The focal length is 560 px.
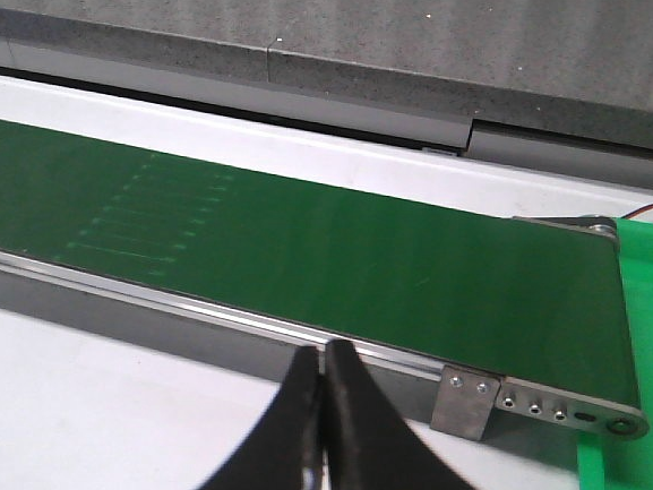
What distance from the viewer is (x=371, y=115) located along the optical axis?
625mm

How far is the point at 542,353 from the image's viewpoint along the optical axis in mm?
348

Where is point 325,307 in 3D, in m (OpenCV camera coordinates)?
(-0.001, 0.041, 0.369)

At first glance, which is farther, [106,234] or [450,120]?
[450,120]

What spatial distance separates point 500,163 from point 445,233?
23.6 centimetres

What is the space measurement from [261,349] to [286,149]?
0.30 meters

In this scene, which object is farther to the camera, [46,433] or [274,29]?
[274,29]

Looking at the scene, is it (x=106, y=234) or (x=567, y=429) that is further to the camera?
(x=106, y=234)

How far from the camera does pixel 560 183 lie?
59.7 cm

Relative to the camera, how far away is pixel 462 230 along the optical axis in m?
0.43

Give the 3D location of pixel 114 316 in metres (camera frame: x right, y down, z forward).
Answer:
(-0.163, 0.055, 0.431)

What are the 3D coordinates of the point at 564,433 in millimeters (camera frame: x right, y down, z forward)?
(160, 127, 384)

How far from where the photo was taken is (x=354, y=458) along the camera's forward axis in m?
0.07

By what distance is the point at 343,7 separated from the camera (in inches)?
27.15

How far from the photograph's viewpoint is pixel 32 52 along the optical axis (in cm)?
67.2

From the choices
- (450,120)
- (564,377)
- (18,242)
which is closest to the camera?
(564,377)

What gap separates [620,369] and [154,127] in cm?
54.1

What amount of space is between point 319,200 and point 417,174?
0.617ft

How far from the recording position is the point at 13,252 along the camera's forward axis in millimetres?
393

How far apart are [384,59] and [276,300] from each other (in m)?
0.33

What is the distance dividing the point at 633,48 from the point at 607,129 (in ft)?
0.50

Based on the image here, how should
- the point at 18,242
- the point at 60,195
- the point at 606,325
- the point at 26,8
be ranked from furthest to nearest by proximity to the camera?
the point at 26,8, the point at 60,195, the point at 18,242, the point at 606,325

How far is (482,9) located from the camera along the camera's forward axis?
2.284 ft
